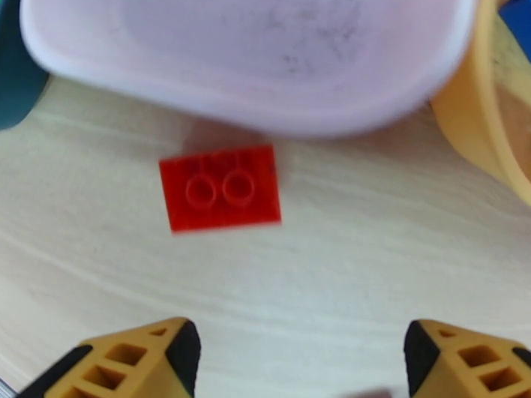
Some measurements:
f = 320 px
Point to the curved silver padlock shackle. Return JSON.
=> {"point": null}
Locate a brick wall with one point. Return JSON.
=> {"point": null}
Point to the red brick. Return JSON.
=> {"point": [220, 188]}
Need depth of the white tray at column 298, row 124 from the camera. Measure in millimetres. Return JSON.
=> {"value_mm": 76}
